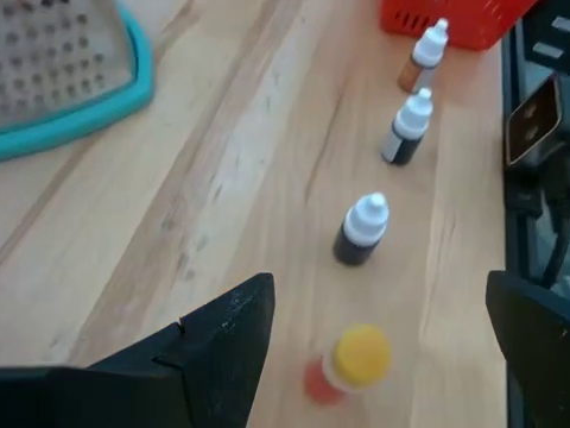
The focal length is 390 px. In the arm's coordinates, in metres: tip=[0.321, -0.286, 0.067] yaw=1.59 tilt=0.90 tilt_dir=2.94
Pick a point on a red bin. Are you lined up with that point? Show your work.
Red bin: at (458, 18)
Spot straight below the gripper: (323, 339)
Offset right in the picture: about 0.083 m
Offset up in the picture: about 0.216 m
Picture right, in the arm's axes = (cos(yaw), sin(yaw)) = (cos(1.59), sin(1.59)) = (-0.019, 1.000)
Picture up, in the arm's axes = (-sin(yaw), cos(yaw)) = (-1.000, -0.019)
Move = offset right * picture right + offset up * picture up = 0.083 * (-0.019, 1.000) + 0.216 * (-1.000, -0.019) = (-0.218, 0.079) m
New position = tip + move = (0.321, -0.286) + (-0.218, 0.079) = (0.103, -0.207) m
Distance to move = sqrt((-0.218)^2 + 0.079^2) = 0.232 m
Lined up (within 0.02 m)? 0.232 >= 0.02, so no
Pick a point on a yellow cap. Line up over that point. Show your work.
Yellow cap: at (352, 362)
Spot straight below the gripper: (323, 339)
Offset right in the picture: about 0.002 m
Offset up in the picture: about -0.016 m
Picture right, in the arm's axes = (cos(yaw), sin(yaw)) = (cos(1.59), sin(1.59)) = (-0.019, 1.000)
Picture up, in the arm's axes = (-sin(yaw), cos(yaw)) = (-1.000, -0.019)
Move = offset right * picture right + offset up * picture up = 0.002 * (-0.019, 1.000) + (-0.016) * (-1.000, -0.019) = (0.016, 0.002) m
New position = tip + move = (0.321, -0.286) + (0.016, 0.002) = (0.337, -0.284) m
Distance to move = sqrt(0.016^2 + 0.002^2) = 0.016 m
Lined up before the move (within 0.02 m)? 0.016 < 0.02, so yes
